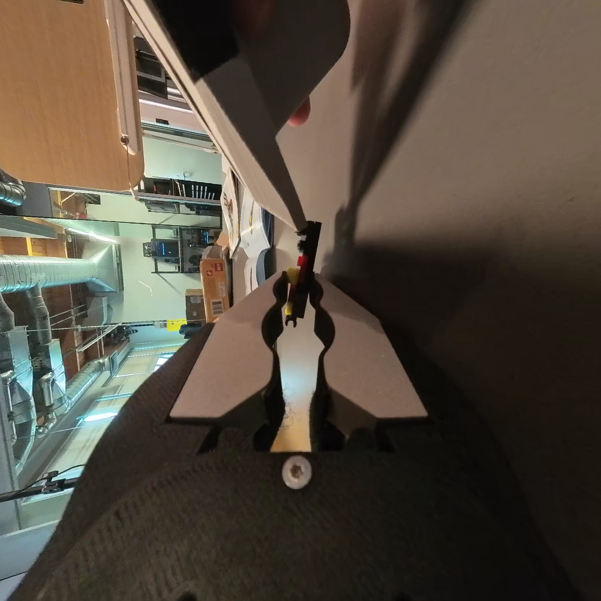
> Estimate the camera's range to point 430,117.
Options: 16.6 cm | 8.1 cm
8.1 cm
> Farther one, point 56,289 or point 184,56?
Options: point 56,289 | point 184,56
point 56,289
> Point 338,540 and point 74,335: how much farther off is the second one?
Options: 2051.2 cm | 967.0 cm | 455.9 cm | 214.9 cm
455.9 cm
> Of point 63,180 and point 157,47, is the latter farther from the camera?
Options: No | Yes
No
